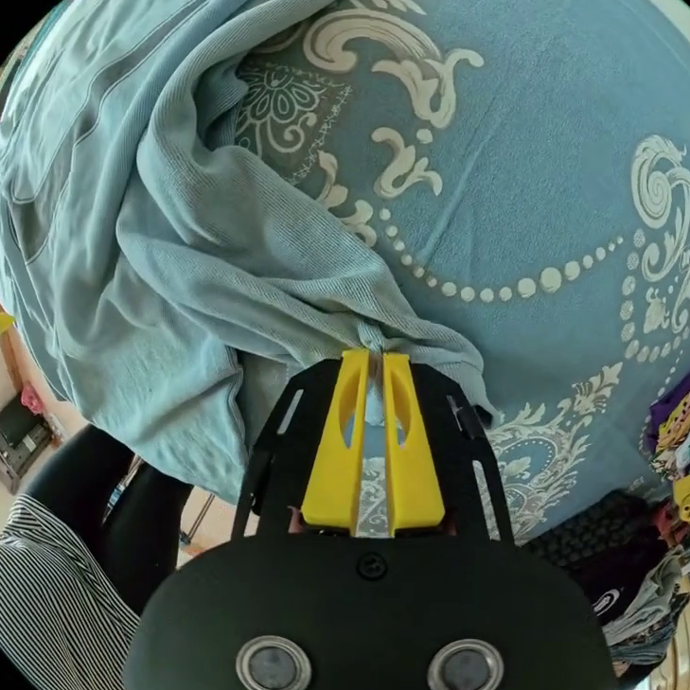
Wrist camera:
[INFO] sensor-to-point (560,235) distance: 14.0 cm
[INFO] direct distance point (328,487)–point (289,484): 1.1 cm
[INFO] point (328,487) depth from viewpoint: 6.4 cm
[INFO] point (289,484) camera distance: 6.5 cm
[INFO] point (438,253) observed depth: 16.8 cm
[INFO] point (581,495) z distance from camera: 26.4 cm
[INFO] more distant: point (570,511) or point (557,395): Point (570,511)
